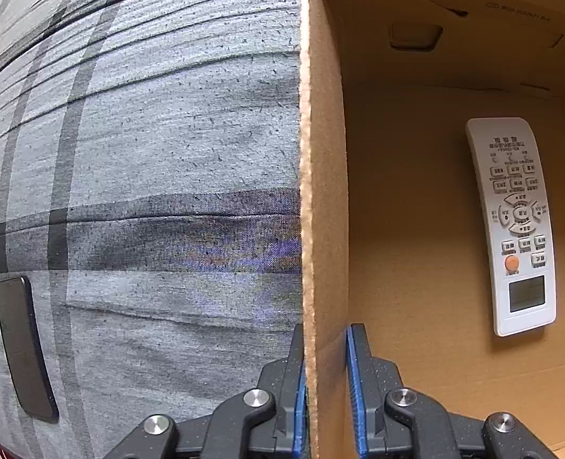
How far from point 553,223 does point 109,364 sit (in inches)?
13.57

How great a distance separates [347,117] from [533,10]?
133 millimetres

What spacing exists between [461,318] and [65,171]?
0.335 metres

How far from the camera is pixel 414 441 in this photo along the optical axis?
5.7 centimetres

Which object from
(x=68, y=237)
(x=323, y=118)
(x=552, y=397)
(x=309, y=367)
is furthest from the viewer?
(x=68, y=237)

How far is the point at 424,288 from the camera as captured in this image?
0.584ft

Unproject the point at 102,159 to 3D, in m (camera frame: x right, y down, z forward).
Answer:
(-0.153, -0.059, 0.241)

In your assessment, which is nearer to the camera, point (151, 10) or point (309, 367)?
point (309, 367)

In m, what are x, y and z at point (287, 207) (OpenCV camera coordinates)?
(0.003, -0.013, 0.202)

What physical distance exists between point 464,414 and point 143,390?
23.1cm

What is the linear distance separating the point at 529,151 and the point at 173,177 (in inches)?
9.26

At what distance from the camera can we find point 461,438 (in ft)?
0.191

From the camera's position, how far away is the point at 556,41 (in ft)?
0.371

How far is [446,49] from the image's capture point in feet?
0.496

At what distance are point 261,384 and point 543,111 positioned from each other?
0.813 feet

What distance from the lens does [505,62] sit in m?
0.149

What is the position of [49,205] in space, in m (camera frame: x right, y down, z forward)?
(-0.219, -0.026, 0.248)

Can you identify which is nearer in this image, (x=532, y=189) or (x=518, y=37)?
(x=518, y=37)

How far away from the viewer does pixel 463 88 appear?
0.602ft

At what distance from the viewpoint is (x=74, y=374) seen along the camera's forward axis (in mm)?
227

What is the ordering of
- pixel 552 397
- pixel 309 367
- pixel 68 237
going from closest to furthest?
pixel 309 367 → pixel 552 397 → pixel 68 237

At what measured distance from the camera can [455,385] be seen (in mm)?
167
